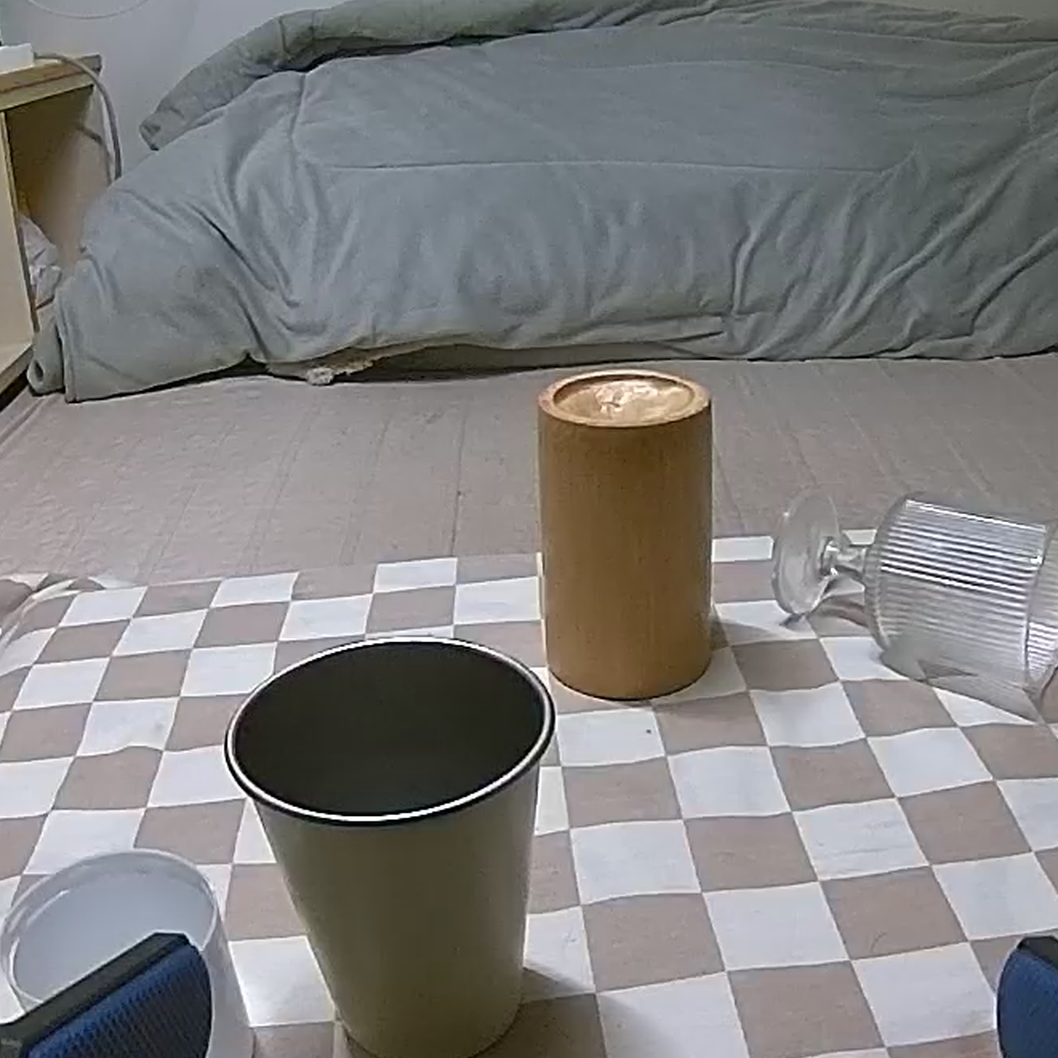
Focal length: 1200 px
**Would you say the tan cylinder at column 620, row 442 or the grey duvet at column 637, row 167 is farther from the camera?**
The grey duvet.

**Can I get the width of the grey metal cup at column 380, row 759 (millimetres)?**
65 millimetres.

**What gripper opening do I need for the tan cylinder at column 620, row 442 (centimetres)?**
6.5 centimetres.

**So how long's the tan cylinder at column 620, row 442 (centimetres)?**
13.1 centimetres.

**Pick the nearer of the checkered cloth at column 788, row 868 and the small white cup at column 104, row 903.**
The small white cup.

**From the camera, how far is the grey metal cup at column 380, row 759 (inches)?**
12.9 inches.

